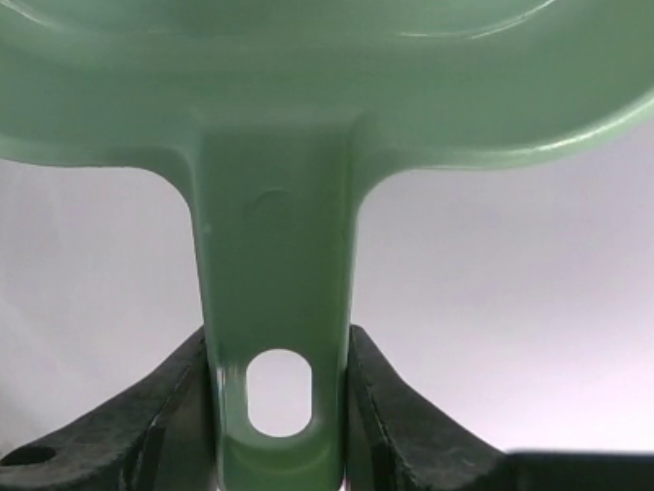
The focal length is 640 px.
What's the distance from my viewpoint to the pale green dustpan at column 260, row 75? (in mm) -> Around 112 mm
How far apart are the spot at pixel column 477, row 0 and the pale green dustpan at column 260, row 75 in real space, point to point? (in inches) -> Around 1.5 in
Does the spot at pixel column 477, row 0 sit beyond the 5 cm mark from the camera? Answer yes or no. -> Yes
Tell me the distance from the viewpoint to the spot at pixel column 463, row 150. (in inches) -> Around 3.8 in
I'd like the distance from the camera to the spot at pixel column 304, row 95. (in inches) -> Around 4.4 in
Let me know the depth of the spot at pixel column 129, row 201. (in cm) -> Around 29.4 cm
